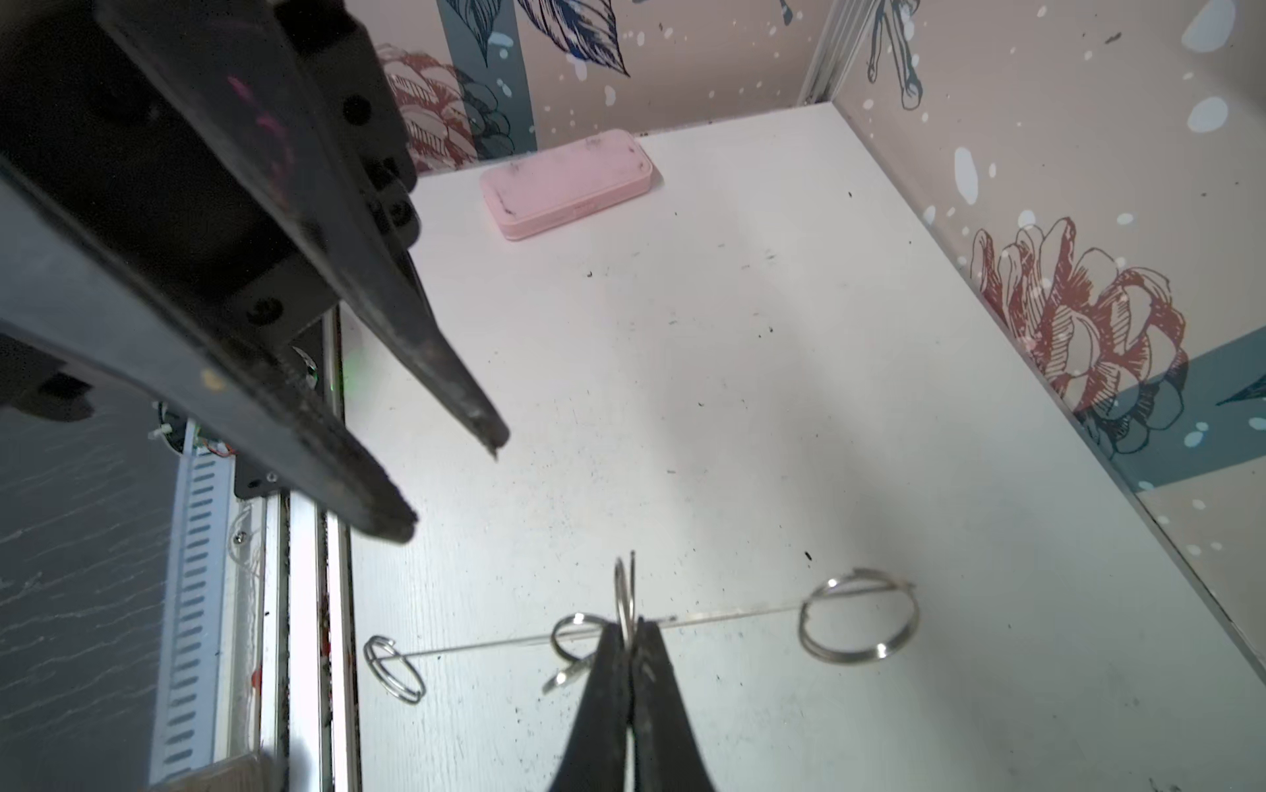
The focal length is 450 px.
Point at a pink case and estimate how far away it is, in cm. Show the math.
Position in the image: (573, 179)
Endpoints: (489, 210), (645, 154)
Span in pixels = √((645 - 489)² + (210 - 154)²) = 166 px
Actual span ≈ 20.5 cm
Depth = focal length × actual span / span in pixels = 450 × 20.5 / 166 = 55.6 cm
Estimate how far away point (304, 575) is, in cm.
37.2
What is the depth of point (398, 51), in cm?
51.2
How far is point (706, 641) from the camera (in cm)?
36.4
